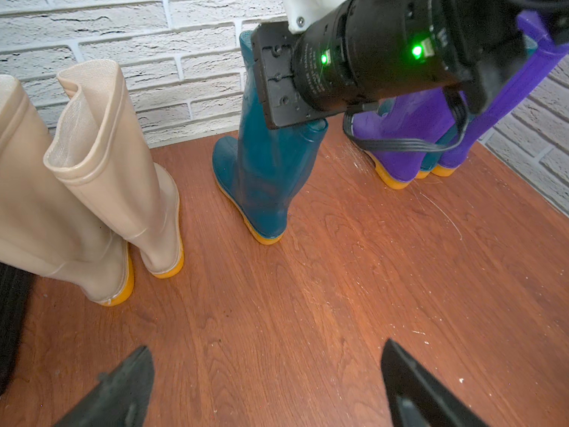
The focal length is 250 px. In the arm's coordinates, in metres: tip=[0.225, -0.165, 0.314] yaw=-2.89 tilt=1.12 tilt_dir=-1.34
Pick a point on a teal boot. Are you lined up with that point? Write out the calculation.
Teal boot: pixel (269, 169)
Where the gripper would land, going straight down: (259, 396)
Offset right in the picture: about 0.006 m
Offset up in the picture: about 0.210 m
Picture right, in the arm's axes = (cos(yaw), sin(yaw)) = (cos(-2.89), sin(-2.89)) = (-0.969, -0.249)
Picture up, in the arm's axes = (-sin(yaw), cos(yaw)) = (0.249, -0.969)
Move = offset right * picture right + offset up * picture up = 0.006 * (-0.969, -0.249) + 0.210 * (0.249, -0.969) = (0.046, -0.205) m
Target = tip + move = (0.225, -0.165) + (0.046, -0.205) = (0.271, -0.370) m
Length of the move = sqrt(0.046^2 + (-0.205)^2) = 0.210 m
Lined up (within 0.02 m)? 0.210 >= 0.02, so no
